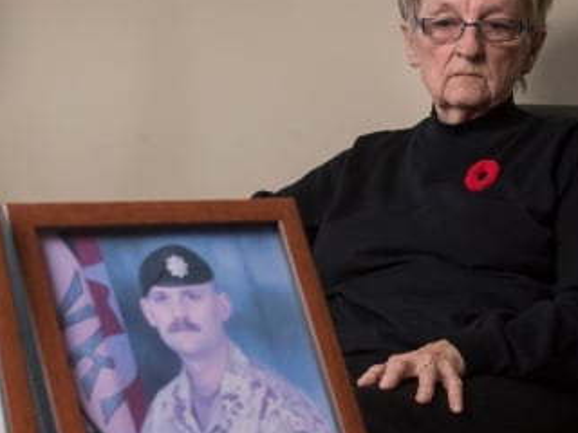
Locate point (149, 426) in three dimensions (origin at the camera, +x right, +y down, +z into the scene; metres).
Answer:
(-0.09, 0.13, 1.02)

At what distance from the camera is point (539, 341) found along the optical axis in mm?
2113

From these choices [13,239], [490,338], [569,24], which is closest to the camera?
[13,239]

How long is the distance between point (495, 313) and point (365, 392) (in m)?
0.27

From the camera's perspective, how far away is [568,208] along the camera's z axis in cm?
227

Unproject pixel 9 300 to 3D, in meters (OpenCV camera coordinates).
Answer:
(-0.17, 0.05, 1.00)

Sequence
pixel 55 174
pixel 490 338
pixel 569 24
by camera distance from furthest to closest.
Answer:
1. pixel 55 174
2. pixel 569 24
3. pixel 490 338

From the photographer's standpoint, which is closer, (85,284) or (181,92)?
(85,284)

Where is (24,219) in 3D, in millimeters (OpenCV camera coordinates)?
(-166, 2, 1040)

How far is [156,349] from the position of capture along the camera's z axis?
3.44 ft

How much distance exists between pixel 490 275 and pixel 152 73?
1078mm

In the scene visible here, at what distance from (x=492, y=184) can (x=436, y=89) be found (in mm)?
187

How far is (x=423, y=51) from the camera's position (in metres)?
2.47

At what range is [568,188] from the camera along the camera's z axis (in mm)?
2288

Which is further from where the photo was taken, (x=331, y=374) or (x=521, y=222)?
(x=521, y=222)

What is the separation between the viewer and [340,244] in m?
2.39

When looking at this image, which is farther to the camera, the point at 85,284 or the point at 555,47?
the point at 555,47

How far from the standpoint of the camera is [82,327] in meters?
1.03

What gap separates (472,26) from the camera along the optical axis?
2.40 meters

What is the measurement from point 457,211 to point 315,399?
4.05 ft

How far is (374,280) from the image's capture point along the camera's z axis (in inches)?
91.5

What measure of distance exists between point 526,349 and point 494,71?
470 millimetres

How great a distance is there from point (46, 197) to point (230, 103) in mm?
444
